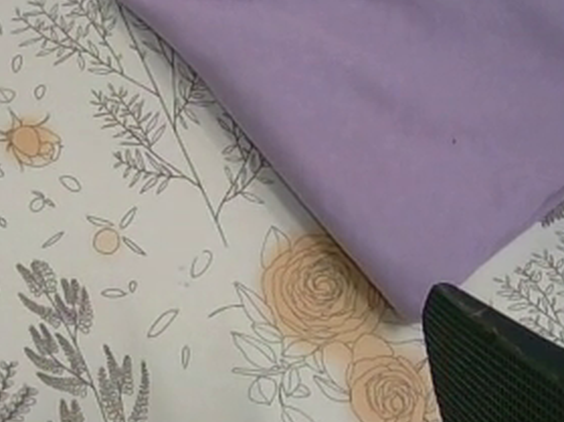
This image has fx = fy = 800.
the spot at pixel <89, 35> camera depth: 30 centimeters
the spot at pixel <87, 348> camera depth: 26 centimeters
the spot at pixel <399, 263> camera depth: 27 centimeters
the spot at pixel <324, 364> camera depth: 27 centimeters
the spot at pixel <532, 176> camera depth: 30 centimeters
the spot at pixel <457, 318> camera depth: 13 centimeters
